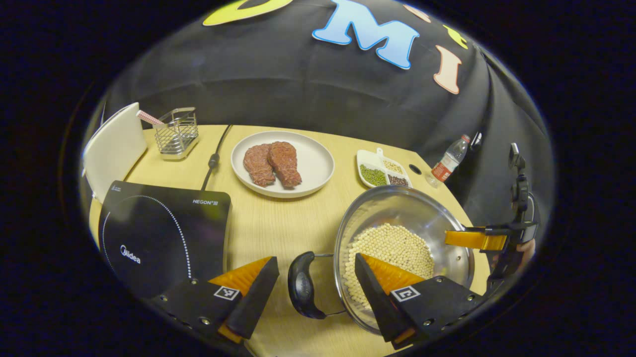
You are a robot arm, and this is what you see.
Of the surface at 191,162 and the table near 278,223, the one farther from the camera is the surface at 191,162.
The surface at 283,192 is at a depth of 23.4 cm.
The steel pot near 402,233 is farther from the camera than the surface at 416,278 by 16.4 cm.
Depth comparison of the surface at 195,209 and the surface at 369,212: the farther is the surface at 369,212.
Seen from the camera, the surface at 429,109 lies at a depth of 49.5 cm.
